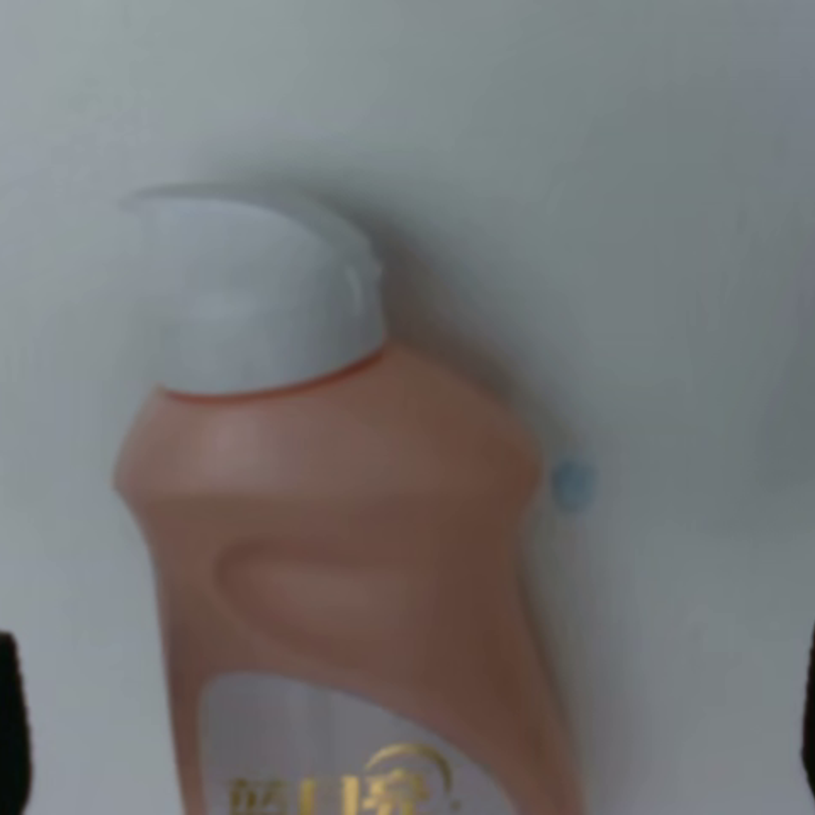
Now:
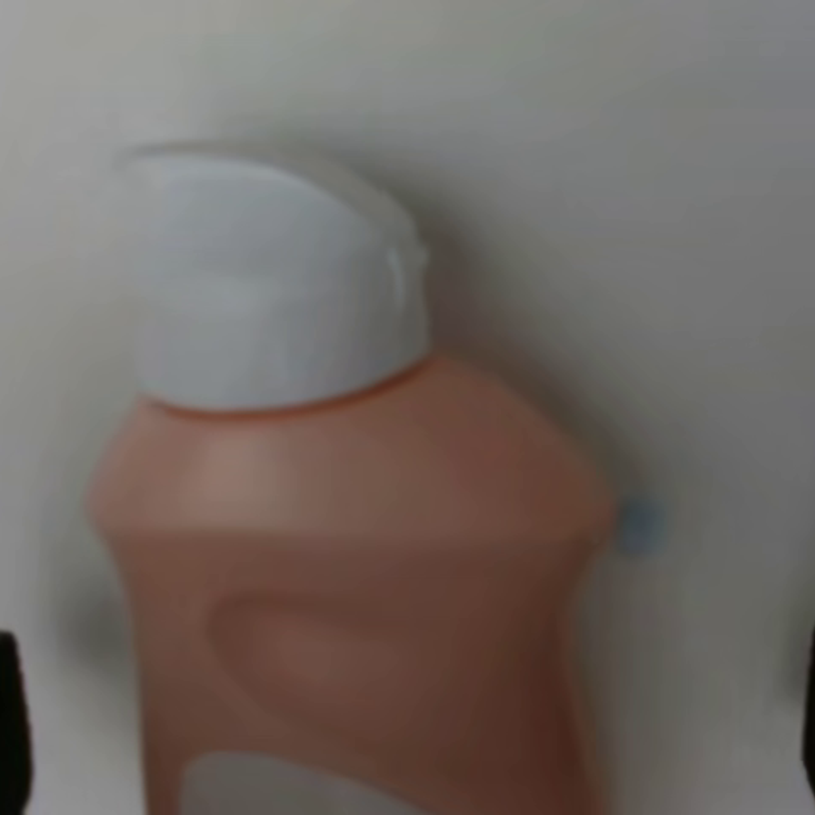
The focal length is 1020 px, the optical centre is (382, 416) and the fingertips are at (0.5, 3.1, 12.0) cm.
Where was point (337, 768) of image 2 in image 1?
[326, 683]
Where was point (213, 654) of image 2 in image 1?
[222, 591]
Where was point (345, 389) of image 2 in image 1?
[317, 374]
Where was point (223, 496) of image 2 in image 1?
[224, 460]
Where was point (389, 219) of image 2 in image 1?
[348, 242]
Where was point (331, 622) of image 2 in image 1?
[316, 561]
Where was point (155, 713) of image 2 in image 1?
[177, 644]
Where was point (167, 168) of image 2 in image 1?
[165, 202]
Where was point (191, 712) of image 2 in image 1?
[206, 641]
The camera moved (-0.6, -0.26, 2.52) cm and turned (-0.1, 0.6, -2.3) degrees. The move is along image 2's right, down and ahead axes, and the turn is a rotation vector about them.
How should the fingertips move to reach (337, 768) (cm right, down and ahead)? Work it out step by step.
Same point in image 1: (326, 683)
Lens distortion: small
Without the rotation = (326, 683) rotated by (0.1, -0.6, 2.3) degrees = (305, 679)
Parallax in y = 679 - 768 = -89 px
Pixels from centre = 679 - 416 = 263 px
Depth = (focal length × move down - pixels from centre × move ahead) / parallax = (1020 × (-0.26) - 263 × 2.52) / (-89) = (-265.2 - 662.76) / (-89) = -927.96 / (-89) = 10.4 cm
Right of the camera = (x - centre x) × depth / focal length = (337 - 382) × 10.4 / 1020 = -0.5 cm
Down from the camera = (y - centre y) × depth / focal length = (768 - 416) × 10.4 / 1020 = 3.6 cm
Offset = (right, down, depth) - fingertips = (-0.5, 3.6, 10.4) - (0.5, 3.1, 12.0) = (-1.0, 0.5, -1.6) cm
Between the fingers? yes
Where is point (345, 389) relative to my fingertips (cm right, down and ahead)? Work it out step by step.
Same point in image 1: (317, 374)
Lens distortion: small
Without the rotation = (317, 374) rotated by (0.1, -0.6, 2.3) degrees = (308, 369)
Parallax in x = 308 - 345 = -37 px
Pixels from centre = 308 - 382 = -74 px
Depth = (focal length × move right - pixels from centre × move ahead) / parallax = (1020 × (-0.6) - (-74) × 2.52) / (-37) = (-612 - (-186.48)) / (-37) = -425.52 / (-37) = 11.5 cm
Right of the camera = (x - centre x) × depth / focal length = (345 - 382) × 11.5 / 1020 = -0.4 cm
Down from the camera = (y - centre y) × depth / focal length = (389 - 416) × 11.5 / 1020 = -0.3 cm
Offset = (right, down, depth) - fingertips = (-0.4, -0.3, 11.5) - (0.5, 3.1, 12.0) = (-0.9, -3.4, -0.5) cm
Between the fingers? no
